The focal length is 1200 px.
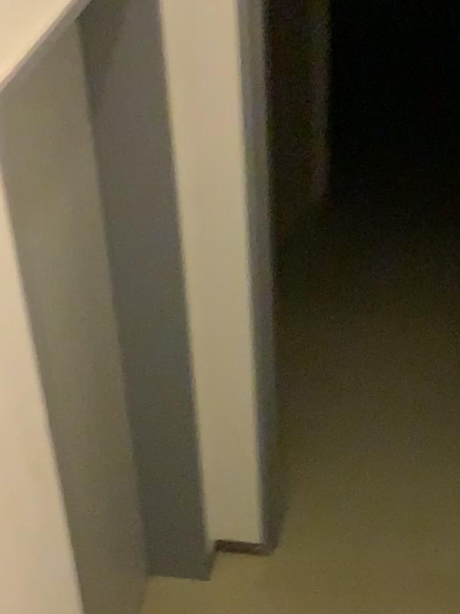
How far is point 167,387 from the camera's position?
350cm

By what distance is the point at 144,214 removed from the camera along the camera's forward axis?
3.20 m

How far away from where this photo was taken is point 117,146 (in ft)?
10.2

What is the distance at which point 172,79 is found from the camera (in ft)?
10.0

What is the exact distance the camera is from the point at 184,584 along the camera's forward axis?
12.7ft

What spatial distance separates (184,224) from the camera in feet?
10.6

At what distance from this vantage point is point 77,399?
10.0ft
